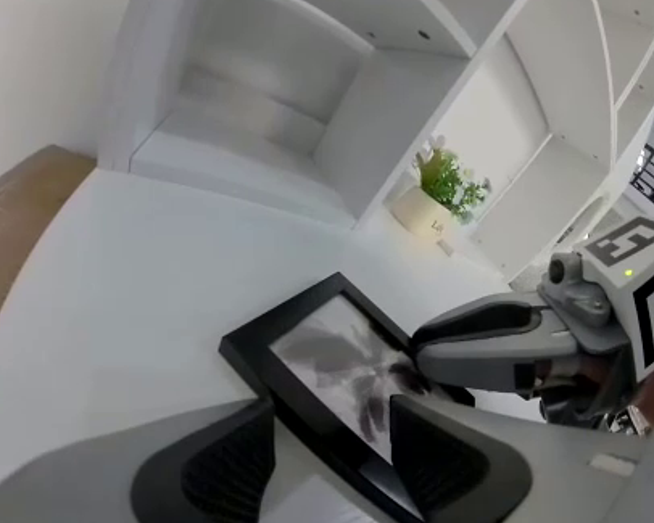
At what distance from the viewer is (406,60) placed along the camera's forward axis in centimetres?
27.7

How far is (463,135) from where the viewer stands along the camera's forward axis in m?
0.550

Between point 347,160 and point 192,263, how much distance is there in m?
0.281

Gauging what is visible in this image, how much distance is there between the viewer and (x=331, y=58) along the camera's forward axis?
1.178 ft

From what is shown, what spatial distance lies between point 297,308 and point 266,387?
0.181 feet

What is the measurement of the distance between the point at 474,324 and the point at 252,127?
437 millimetres

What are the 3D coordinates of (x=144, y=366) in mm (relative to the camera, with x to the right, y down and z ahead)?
(-84, 46, 90)

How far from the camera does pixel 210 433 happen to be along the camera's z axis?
0.054 m

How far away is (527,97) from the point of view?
50.1 centimetres

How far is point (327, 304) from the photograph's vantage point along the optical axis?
0.165 metres

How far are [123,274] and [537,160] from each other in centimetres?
106.1

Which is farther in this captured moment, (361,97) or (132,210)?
(361,97)

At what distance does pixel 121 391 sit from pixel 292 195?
0.789 feet

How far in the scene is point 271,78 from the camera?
354mm

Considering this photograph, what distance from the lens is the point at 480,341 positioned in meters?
0.130

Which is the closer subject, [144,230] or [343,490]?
[343,490]

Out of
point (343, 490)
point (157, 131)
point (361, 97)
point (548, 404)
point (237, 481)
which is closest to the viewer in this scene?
point (237, 481)

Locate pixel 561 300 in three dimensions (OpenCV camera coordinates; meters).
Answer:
(0.168, 0.025, 0.131)

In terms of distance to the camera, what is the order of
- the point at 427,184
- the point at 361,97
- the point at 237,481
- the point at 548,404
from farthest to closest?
1. the point at 427,184
2. the point at 361,97
3. the point at 548,404
4. the point at 237,481

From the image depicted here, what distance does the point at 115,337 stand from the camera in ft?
0.298

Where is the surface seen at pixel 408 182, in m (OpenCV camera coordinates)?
(0.167, -0.165, 0.479)

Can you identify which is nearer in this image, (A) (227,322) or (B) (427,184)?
(A) (227,322)

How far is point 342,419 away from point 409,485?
50 mm
